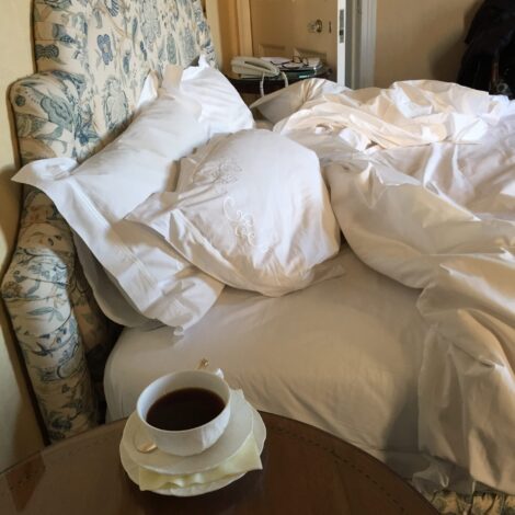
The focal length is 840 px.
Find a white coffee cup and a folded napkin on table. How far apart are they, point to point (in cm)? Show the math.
White coffee cup: at (194, 434), depth: about 84.2 cm
Folded napkin on table: at (207, 476), depth: about 86.1 cm
Gap in the image plane: about 4.8 cm
Depth gap = 86.1 - 84.2 = 1.9 cm
Straight-line distance = sqrt(gap in the image plane^2 + depth gap^2) = sqrt(4.8^2 + 1.9^2) = 5.2 cm
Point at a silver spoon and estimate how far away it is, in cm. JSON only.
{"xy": [150, 444], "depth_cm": 88.3}
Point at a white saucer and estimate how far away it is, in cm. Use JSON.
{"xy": [196, 488], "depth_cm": 85.3}
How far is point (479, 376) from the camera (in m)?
1.02
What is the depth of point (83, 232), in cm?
115.9
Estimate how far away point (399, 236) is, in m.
1.25
